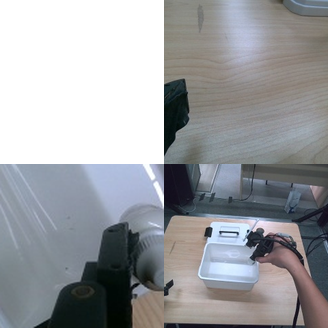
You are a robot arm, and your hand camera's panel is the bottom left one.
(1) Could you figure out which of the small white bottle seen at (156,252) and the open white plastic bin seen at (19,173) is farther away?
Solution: Between the small white bottle seen at (156,252) and the open white plastic bin seen at (19,173), the object deeper in the scene is the open white plastic bin.
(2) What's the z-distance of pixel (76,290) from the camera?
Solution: Seen from the camera, pixel (76,290) lies at a depth of 7.5 cm.
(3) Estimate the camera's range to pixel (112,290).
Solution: Along the camera's viewing axis, pixel (112,290) is 7.9 cm out.
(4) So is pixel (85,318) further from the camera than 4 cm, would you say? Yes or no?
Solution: yes
